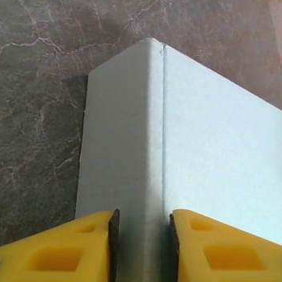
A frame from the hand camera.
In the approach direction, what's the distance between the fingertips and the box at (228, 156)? 3.7 cm
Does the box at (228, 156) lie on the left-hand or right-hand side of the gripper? right
